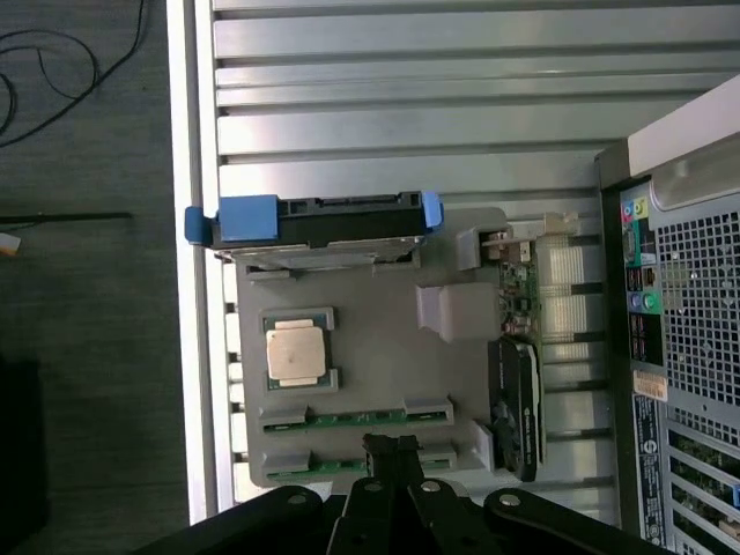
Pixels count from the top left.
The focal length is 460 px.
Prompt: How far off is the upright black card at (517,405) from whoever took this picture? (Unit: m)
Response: 0.291 m or so.

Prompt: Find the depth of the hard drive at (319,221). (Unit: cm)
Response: Maybe 21.3 cm.

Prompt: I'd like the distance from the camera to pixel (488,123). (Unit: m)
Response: About 0.376 m.

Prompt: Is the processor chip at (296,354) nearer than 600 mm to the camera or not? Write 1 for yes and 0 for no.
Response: 1

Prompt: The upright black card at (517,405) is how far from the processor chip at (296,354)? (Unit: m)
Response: About 0.160 m.

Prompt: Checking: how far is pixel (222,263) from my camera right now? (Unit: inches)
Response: Looks like 14.4 in.

